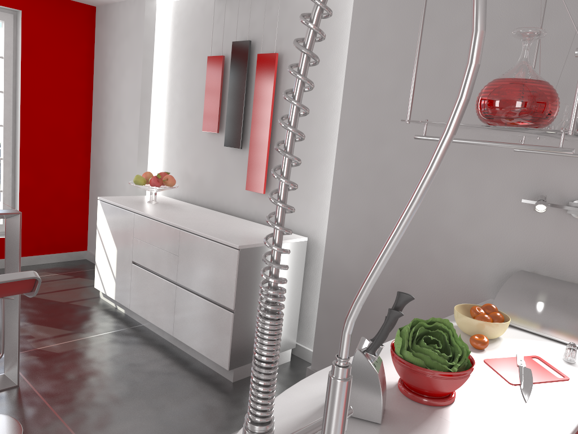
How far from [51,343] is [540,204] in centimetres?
309

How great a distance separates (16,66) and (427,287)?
428 cm

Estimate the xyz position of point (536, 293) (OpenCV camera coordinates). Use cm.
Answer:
(101, 31, 205)

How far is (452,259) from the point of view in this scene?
8.27ft

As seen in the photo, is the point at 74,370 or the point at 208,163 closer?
the point at 74,370

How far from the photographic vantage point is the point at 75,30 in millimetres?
4906

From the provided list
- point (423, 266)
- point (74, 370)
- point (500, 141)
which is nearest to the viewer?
point (500, 141)

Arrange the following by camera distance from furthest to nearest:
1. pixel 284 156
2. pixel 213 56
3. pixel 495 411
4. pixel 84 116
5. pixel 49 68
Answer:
pixel 84 116 → pixel 49 68 → pixel 213 56 → pixel 495 411 → pixel 284 156

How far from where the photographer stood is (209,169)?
4.21 meters

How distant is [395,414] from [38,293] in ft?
12.6

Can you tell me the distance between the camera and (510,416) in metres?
1.33

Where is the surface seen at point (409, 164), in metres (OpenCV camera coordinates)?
(0.64, -0.28, 2.66)

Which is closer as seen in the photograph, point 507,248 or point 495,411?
point 495,411

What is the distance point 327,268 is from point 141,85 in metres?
2.58

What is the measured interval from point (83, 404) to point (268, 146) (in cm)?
202

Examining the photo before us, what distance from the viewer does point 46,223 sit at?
505 centimetres

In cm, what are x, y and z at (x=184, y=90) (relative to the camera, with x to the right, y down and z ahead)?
(-92, -111, 440)

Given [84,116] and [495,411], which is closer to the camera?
[495,411]

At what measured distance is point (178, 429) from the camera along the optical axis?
2.59 metres

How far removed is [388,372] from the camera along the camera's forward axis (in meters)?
1.51

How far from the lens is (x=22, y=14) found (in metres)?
4.55

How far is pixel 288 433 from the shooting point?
3.79 feet

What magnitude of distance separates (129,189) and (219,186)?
111 cm
